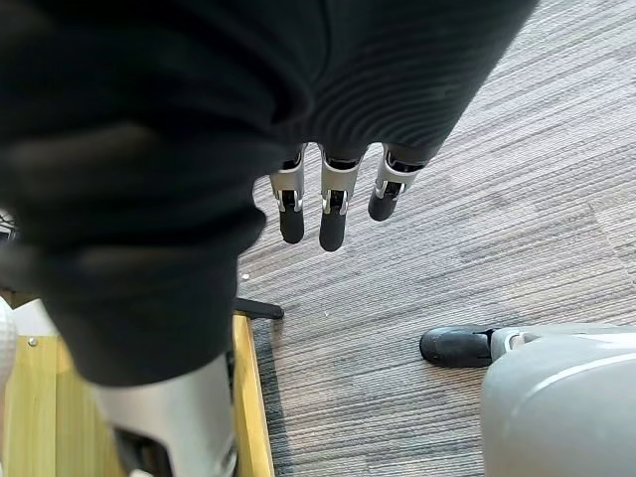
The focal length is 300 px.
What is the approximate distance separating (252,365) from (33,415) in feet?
1.083

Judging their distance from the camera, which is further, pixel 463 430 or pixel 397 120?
pixel 463 430

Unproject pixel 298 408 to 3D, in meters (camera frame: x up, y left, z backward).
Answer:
(-0.305, 0.022, -0.570)

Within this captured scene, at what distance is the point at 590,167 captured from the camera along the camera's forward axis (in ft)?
1.574

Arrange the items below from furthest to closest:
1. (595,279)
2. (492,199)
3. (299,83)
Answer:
(492,199), (595,279), (299,83)

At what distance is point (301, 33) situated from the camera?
0.132ft

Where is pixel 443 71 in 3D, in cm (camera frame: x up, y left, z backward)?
(3.1, -2.3, -5.3)

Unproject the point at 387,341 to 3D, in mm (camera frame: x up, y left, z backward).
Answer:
(-166, -138, -539)

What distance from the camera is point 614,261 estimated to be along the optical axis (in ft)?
1.447

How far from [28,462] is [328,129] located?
310 mm

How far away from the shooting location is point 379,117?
0.213 feet

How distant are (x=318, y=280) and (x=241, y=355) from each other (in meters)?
0.203

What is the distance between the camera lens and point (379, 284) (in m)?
0.566

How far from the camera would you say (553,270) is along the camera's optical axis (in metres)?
0.469

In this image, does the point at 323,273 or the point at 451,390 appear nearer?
the point at 451,390

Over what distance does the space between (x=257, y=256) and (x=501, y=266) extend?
0.476 meters

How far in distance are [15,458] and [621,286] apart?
0.708 metres

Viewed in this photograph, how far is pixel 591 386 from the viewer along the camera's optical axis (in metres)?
0.116

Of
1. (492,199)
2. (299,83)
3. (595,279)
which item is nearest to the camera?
(299,83)

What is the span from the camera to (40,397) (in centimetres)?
23.1

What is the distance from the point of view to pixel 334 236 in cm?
17.3

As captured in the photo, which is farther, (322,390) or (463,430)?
(322,390)

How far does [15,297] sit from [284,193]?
266mm
